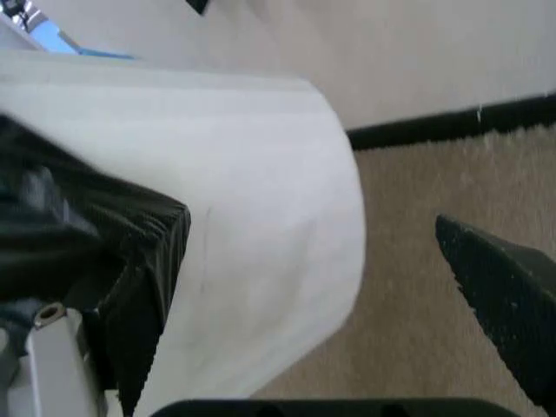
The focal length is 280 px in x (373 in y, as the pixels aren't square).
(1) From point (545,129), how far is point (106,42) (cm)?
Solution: 86.9
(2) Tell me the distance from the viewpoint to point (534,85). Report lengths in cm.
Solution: 40.3
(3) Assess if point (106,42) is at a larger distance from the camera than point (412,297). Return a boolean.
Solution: True
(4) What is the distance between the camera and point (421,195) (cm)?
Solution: 52.1
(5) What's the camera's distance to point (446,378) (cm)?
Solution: 41.1
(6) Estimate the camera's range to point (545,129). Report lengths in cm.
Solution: 43.3
